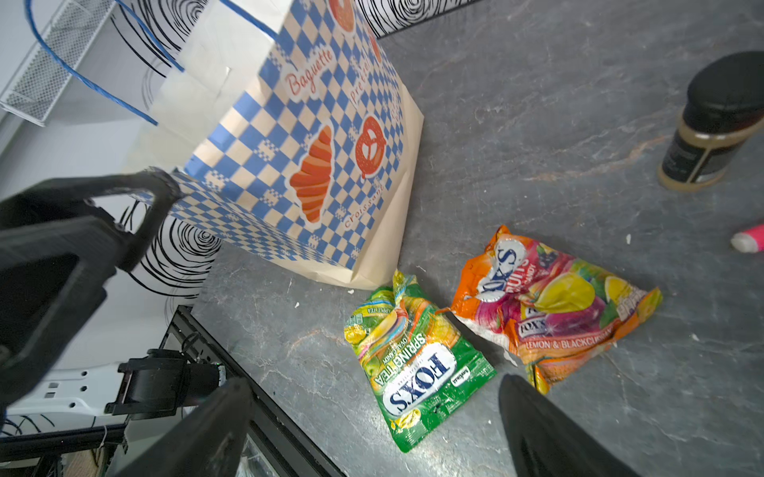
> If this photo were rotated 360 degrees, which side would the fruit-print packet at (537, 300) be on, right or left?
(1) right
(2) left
1
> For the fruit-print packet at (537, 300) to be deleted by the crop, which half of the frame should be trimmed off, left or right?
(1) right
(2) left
1
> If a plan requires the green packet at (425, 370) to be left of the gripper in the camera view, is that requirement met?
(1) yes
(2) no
2
